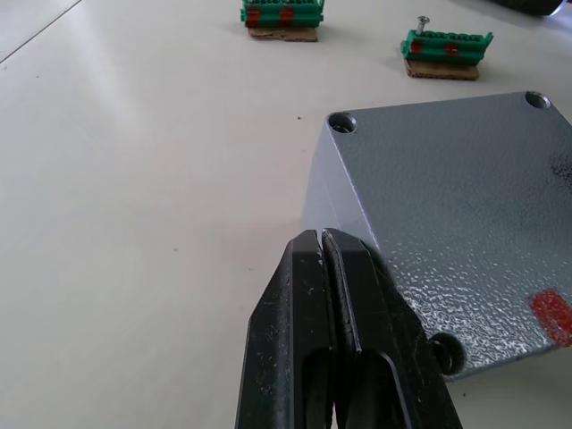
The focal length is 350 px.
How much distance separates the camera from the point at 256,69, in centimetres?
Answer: 19.7 centimetres or so.
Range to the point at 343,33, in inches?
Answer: The point at 343,33 sits about 8.7 inches away.
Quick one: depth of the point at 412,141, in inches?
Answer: The camera is 3.9 inches from the point at 412,141.
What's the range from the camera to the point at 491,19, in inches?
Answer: Looks like 9.6 inches.
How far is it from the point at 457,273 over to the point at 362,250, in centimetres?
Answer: Best guess: 2.2 centimetres.
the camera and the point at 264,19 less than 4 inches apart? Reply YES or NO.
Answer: NO
